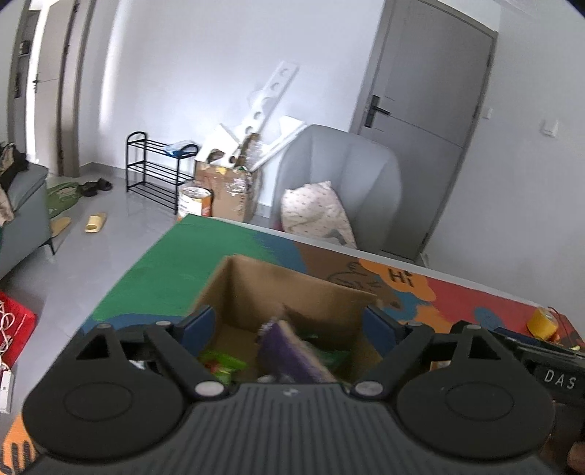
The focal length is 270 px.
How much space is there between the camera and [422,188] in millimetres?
1859

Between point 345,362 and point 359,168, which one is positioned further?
point 359,168

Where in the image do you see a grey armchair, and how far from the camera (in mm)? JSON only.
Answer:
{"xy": [339, 182], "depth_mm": 1054}

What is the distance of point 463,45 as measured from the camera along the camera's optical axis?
1.248 m

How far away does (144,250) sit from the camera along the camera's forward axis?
1503mm

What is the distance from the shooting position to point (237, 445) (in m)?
0.041

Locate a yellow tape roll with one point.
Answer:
(542, 322)

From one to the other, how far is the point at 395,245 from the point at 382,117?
1030 mm

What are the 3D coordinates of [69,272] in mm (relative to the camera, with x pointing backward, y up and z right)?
(-1158, -159, -1243)

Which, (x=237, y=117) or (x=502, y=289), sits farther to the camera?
(x=237, y=117)

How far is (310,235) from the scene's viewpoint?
0.966 meters

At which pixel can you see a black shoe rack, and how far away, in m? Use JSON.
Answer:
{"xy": [157, 171], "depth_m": 2.118}

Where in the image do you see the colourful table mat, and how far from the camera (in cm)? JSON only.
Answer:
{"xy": [164, 270], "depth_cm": 36.8}

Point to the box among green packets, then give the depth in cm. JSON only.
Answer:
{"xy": [219, 361], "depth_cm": 23.5}

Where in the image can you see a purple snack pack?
[292,350]

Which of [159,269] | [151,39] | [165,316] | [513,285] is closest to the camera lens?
[165,316]

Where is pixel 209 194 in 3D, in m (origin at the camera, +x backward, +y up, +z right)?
(-1.732, 0.327, -0.531)

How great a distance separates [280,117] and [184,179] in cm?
84.2

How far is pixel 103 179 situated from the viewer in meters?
1.980

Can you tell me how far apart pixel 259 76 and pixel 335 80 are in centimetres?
53.6

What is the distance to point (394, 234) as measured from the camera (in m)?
2.083

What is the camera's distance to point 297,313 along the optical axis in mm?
281

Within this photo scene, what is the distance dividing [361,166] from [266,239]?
0.671 meters
